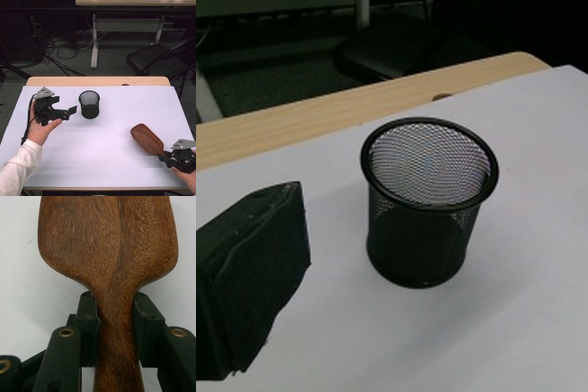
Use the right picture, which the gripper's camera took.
Measured from the camera, pixel (553, 337) is 0.25 m away.
The camera depth at pixel (255, 164) is 0.36 m.
Measured from the camera, the farther of pixel (565, 175) and pixel (554, 80) is pixel (554, 80).
Comparing pixel (283, 90) with pixel (320, 327), the nearer to the camera is pixel (320, 327).
The estimated depth of pixel (376, 312) from the camera is 0.26 m.
The distance from pixel (565, 175) to pixel (320, 327) is 0.29 m.
